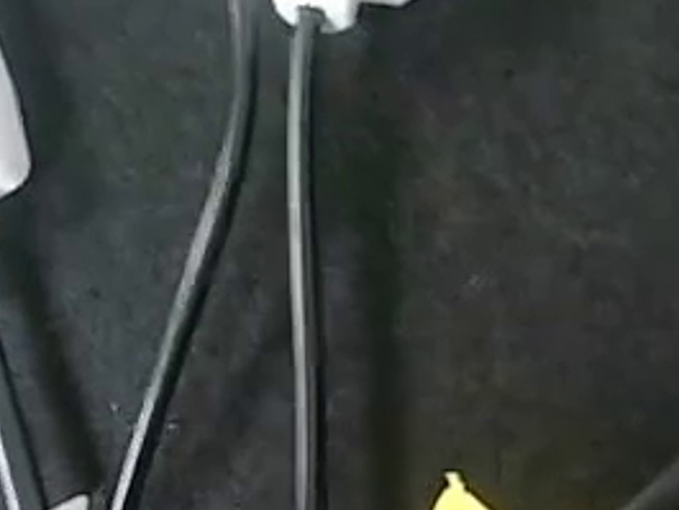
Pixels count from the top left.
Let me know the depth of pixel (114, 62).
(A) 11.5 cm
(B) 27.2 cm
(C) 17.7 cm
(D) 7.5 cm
(C)
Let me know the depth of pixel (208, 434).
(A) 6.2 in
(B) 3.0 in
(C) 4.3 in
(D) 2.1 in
(A)
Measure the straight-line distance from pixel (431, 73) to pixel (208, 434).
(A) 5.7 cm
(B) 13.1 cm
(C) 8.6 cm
(A)
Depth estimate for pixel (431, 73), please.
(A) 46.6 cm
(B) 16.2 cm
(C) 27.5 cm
(B)
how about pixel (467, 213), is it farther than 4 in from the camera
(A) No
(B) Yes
(B)
